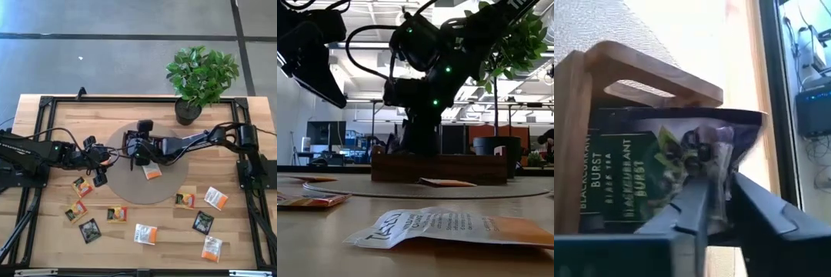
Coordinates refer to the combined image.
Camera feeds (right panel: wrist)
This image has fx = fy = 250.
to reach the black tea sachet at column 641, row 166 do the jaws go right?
No.

